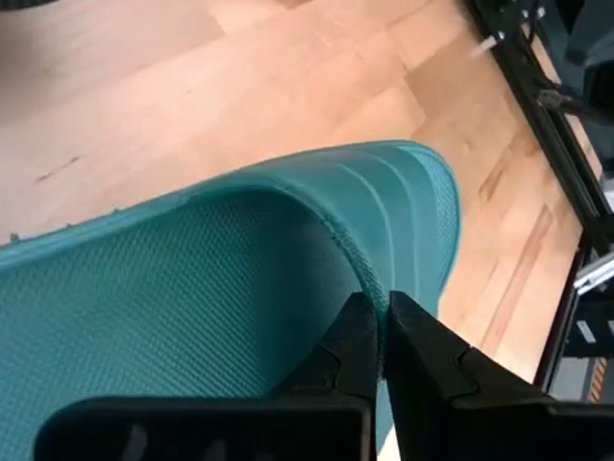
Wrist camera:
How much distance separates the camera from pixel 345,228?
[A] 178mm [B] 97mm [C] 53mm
B
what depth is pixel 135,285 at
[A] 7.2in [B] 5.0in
B
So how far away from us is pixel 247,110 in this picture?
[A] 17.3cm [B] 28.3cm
B
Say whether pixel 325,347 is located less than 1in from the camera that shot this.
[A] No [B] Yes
A
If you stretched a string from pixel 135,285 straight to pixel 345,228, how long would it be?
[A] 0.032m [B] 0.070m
B
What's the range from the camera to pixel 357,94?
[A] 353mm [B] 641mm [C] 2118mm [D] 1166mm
A
